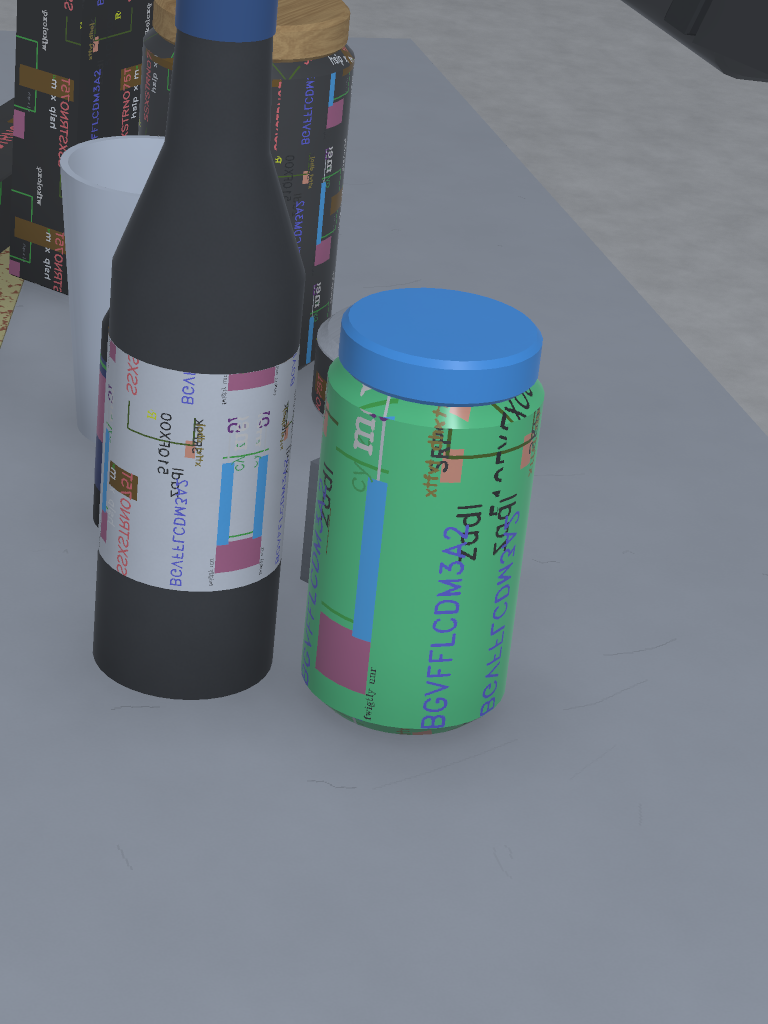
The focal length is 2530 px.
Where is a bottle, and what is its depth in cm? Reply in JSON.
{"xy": [201, 379], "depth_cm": 76.6}
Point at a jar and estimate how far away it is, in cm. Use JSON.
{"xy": [422, 509], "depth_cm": 76.7}
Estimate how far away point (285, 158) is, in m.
1.003
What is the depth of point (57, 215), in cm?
109.7
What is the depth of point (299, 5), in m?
1.012
